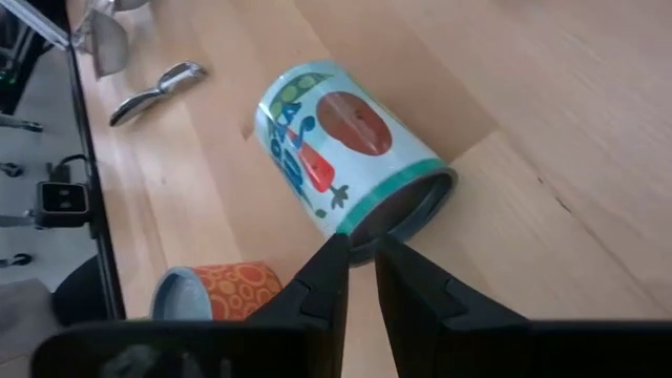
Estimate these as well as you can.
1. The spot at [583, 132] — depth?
Around 140 millimetres.
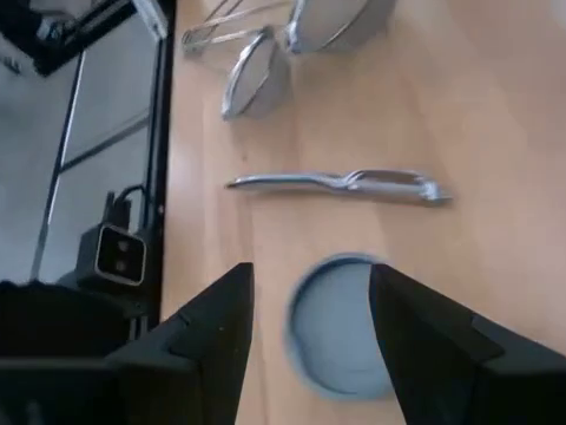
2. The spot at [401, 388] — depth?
Around 82 millimetres.
